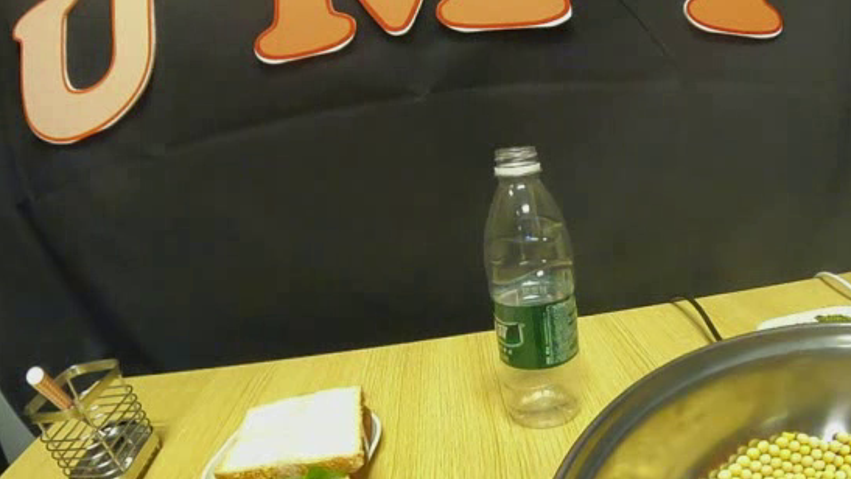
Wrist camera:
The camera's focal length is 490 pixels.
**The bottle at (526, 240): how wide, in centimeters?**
My estimate is 5 cm.

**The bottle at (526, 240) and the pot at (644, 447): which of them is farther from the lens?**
The bottle is the farther one.

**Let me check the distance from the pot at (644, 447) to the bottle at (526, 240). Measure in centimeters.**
About 17 cm, straight-line.

